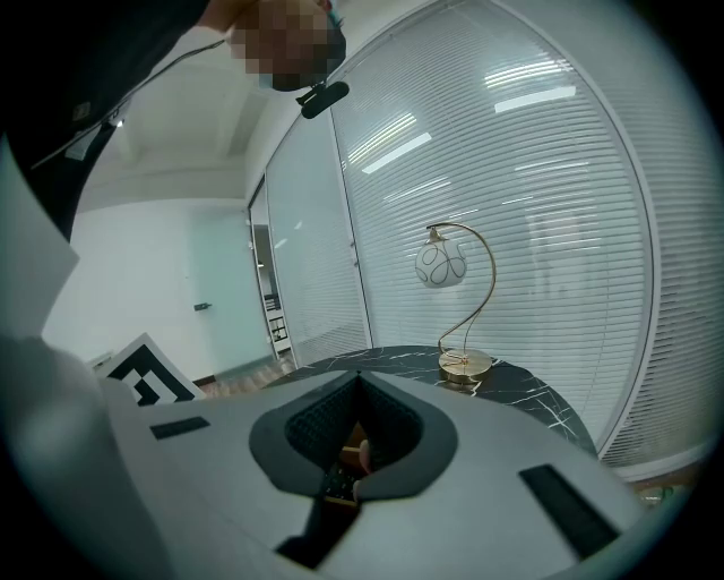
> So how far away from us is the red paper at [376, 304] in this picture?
I'd need a view that shows the red paper, and this one doesn't.
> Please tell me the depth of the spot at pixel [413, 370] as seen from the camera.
472 mm
